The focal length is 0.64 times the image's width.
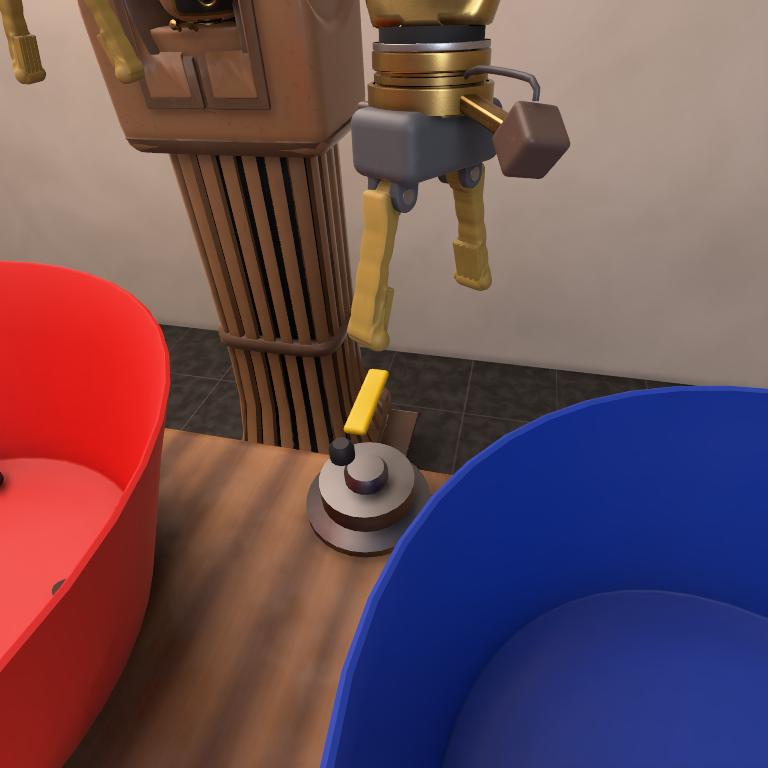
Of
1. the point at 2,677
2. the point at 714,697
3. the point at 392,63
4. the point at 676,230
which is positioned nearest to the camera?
the point at 2,677

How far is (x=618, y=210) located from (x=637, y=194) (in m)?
0.061

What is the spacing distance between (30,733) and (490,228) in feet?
5.139

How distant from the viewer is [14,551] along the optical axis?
37.6 centimetres

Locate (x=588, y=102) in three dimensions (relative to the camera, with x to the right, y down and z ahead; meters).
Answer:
(0.527, -0.725, 1.291)

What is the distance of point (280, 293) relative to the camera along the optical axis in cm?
90.0

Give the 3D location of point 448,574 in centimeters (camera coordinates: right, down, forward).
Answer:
(3.2, 9.5, 24.9)

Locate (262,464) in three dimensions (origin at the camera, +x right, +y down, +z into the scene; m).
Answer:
(-0.107, 0.071, 0.443)

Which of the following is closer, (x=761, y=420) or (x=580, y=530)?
(x=761, y=420)

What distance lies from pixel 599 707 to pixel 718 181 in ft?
4.869

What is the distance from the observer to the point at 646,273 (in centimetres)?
153.0

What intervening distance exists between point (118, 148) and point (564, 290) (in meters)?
1.569

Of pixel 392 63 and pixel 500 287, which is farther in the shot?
pixel 500 287

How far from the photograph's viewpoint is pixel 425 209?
157.2 centimetres

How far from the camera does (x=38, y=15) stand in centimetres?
148.9

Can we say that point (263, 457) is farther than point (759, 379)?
No

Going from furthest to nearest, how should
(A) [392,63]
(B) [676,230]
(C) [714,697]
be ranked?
(B) [676,230] → (C) [714,697] → (A) [392,63]

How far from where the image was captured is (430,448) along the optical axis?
1.554m

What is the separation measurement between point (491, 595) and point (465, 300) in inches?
60.21

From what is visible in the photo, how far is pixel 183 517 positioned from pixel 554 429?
11.85 inches

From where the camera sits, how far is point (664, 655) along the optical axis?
0.998 ft

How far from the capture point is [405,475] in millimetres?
387

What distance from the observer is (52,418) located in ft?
1.401
